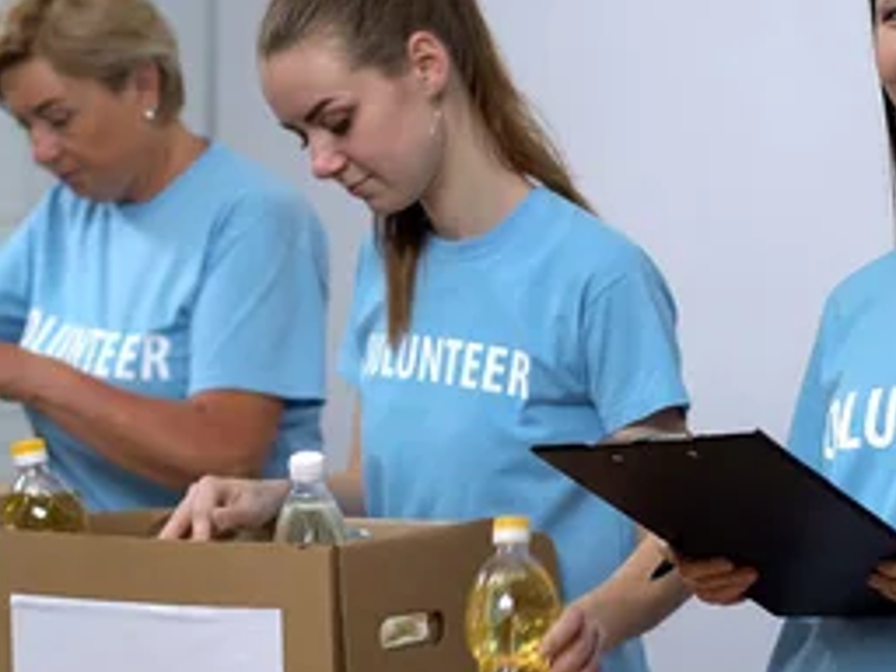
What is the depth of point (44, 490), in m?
2.561
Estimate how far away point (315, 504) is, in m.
2.273
